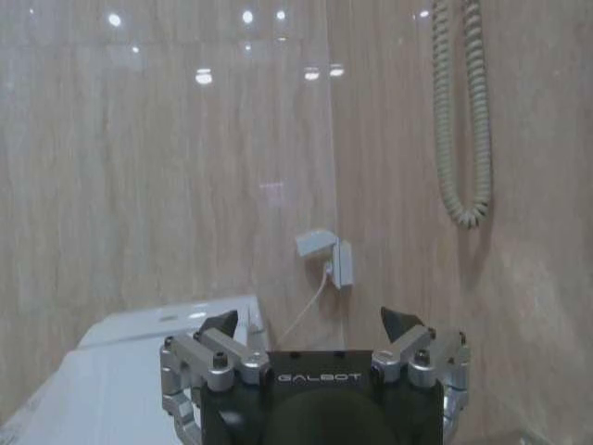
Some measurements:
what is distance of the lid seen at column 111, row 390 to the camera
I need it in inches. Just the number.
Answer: 20.7
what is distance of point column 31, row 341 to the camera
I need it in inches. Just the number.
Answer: 33.0
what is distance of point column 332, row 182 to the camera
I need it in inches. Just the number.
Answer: 36.6
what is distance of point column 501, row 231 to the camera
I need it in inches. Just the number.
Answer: 12.5
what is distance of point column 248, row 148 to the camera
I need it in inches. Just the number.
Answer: 36.3
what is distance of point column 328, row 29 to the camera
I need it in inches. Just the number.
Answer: 37.3
